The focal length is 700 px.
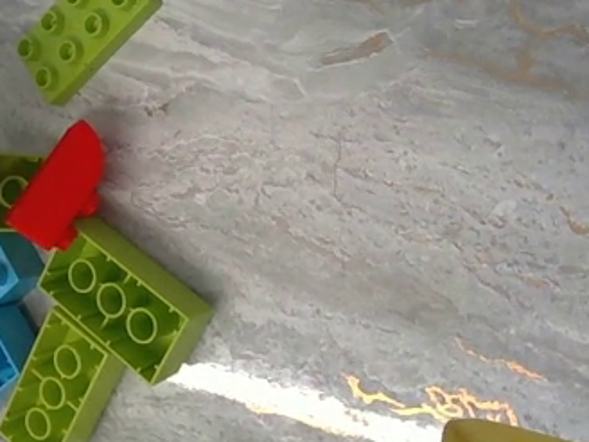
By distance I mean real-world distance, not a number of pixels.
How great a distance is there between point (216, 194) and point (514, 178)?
0.340 ft

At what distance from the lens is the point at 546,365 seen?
22.5cm

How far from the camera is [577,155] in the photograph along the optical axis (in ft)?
0.715

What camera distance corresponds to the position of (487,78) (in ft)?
0.739

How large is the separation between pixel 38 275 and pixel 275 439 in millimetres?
120

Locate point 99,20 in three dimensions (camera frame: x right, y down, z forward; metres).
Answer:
(-0.075, -0.078, 0.261)

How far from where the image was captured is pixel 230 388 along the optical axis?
0.873 feet

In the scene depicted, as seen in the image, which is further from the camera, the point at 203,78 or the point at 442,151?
the point at 203,78

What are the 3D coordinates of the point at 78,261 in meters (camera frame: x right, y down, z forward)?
(-0.083, 0.016, 0.262)

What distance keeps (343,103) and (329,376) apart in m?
0.095

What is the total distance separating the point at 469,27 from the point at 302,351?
122 millimetres

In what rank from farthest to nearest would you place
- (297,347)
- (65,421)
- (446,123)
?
1. (65,421)
2. (297,347)
3. (446,123)

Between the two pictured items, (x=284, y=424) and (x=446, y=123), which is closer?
(x=446, y=123)

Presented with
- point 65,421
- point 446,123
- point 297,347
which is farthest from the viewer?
point 65,421

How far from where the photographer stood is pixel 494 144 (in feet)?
0.742

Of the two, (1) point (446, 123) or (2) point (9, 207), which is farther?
(2) point (9, 207)

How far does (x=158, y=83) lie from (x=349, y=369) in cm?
12.8

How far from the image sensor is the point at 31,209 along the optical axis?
242 millimetres

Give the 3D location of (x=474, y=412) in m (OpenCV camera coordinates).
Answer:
(0.056, 0.060, 0.234)

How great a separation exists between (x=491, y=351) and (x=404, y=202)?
0.176 ft

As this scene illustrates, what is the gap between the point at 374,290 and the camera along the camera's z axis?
0.243 m

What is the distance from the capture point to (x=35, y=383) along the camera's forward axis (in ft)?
0.926

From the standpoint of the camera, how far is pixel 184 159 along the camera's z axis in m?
0.267
